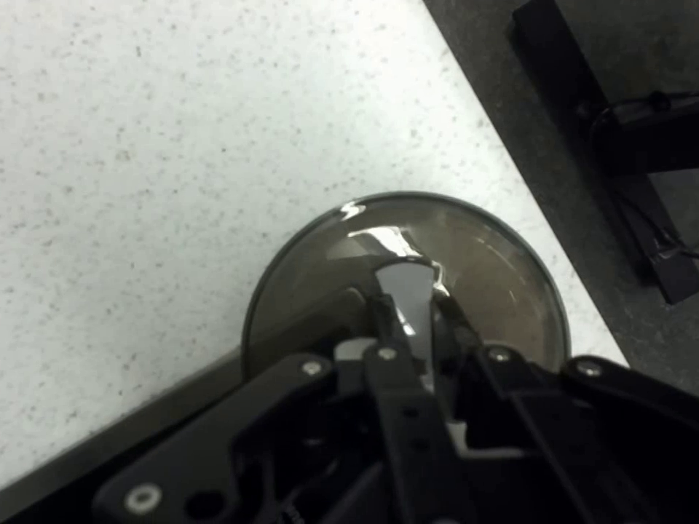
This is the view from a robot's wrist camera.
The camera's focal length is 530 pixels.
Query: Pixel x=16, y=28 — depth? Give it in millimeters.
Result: 176 millimeters
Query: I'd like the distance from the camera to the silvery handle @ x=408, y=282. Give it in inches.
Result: 6.7 inches
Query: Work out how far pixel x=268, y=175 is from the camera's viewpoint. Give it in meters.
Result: 0.185 meters
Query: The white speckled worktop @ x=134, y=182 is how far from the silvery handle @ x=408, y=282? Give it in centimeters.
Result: 10.1 centimeters
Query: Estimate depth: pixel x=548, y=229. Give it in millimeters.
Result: 189 millimeters
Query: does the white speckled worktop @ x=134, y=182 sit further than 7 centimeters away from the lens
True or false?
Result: true
